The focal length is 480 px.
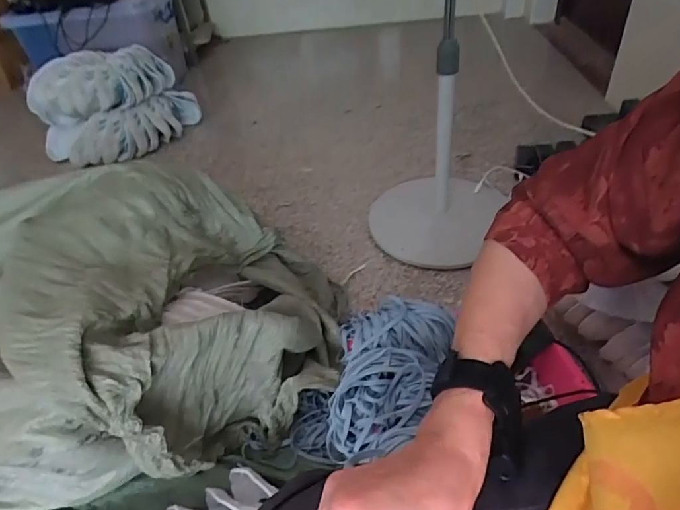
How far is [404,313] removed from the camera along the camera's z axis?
87.4cm

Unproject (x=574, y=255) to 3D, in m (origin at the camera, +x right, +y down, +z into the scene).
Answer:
(0.189, 0.000, 0.377)

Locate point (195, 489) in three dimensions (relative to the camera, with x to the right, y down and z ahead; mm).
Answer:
(-237, 387, 790)

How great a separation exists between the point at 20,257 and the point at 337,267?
2.339 ft

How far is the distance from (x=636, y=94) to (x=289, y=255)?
1.68 meters

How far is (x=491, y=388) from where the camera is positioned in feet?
1.05

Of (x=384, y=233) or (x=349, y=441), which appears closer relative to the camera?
(x=349, y=441)

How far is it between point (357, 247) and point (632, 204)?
104.0cm

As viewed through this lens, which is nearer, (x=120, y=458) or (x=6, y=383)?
(x=6, y=383)

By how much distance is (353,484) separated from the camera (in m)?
0.29

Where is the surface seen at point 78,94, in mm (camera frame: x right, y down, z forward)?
(-790, -485, 1492)

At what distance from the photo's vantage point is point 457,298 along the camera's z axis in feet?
3.77

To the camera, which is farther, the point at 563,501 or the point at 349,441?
the point at 349,441

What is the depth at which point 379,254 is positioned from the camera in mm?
1324

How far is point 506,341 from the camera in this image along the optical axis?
1.132 ft

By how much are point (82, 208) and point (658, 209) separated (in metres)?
0.85

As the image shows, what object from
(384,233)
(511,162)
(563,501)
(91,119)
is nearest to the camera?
(563,501)

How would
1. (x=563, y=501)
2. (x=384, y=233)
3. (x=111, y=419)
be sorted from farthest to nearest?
(x=384, y=233), (x=111, y=419), (x=563, y=501)

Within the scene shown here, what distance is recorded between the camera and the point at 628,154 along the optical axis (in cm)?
31.0

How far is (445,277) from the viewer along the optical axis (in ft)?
3.98

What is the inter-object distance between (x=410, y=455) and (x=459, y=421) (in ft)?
0.13

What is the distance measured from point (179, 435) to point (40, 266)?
0.34 m

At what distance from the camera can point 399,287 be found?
47.41 inches
